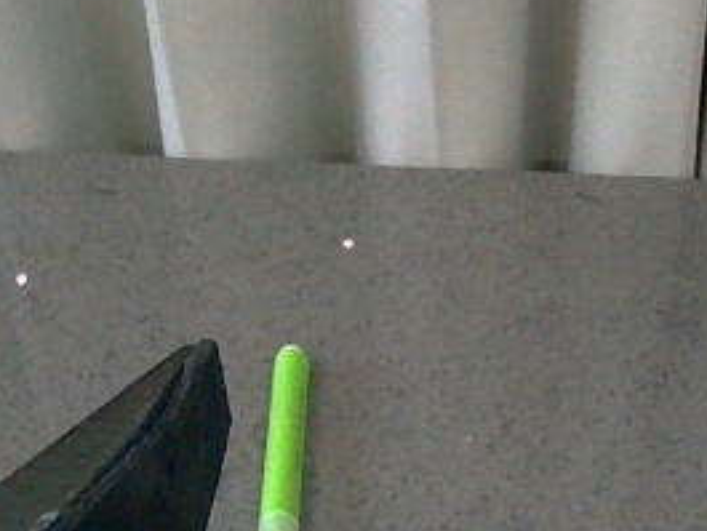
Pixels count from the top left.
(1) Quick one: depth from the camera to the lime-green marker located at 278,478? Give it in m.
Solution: 0.451 m
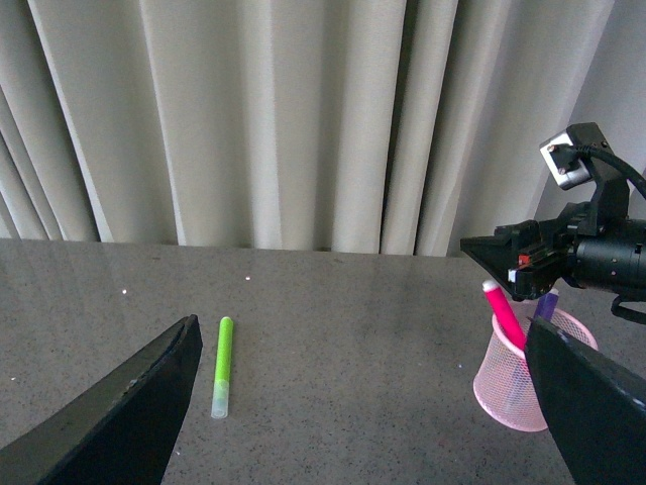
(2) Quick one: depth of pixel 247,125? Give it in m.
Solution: 0.579 m
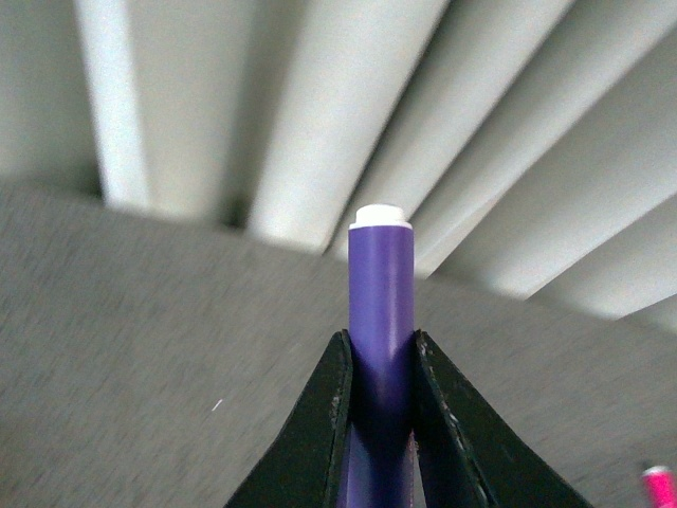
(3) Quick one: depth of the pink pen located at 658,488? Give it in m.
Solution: 0.355 m
